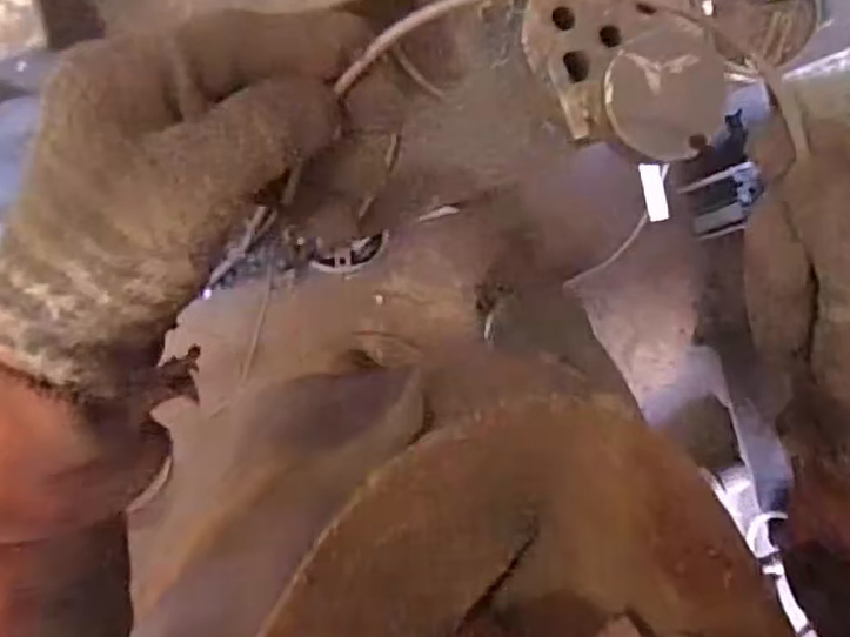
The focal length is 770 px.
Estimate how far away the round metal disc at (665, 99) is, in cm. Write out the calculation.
Endpoints: (666, 18), (666, 164)
Physical size ≈ 8.3 cm
Apparent size = 164 − 18 = 146 px
Distance from the camera = focal length × physical size / apparent size = 770 × 8.3 / 146 = 43.8 cm
